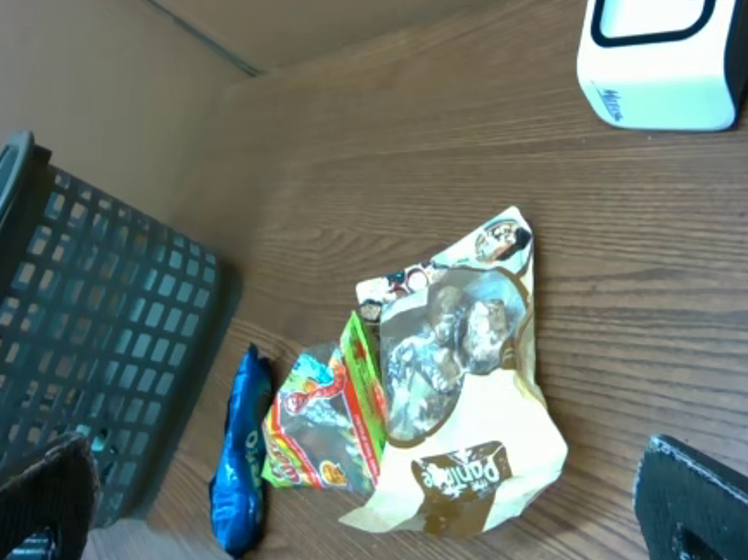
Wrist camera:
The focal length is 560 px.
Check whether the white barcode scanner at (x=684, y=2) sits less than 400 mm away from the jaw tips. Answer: Yes
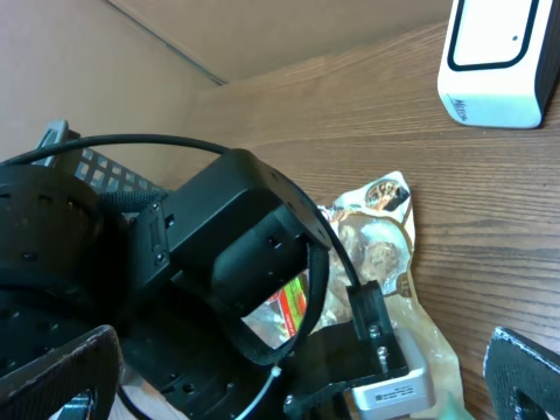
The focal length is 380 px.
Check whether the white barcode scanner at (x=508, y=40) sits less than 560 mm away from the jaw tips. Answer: Yes
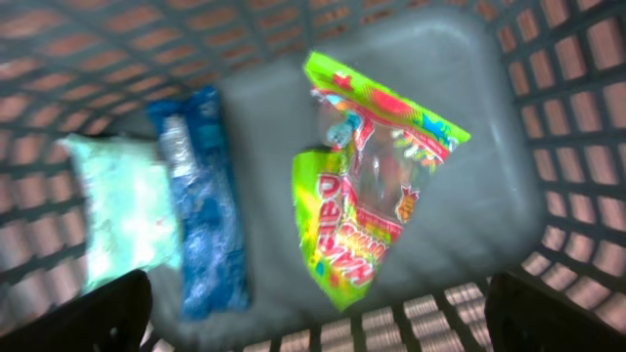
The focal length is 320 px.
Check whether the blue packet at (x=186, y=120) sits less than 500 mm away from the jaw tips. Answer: Yes
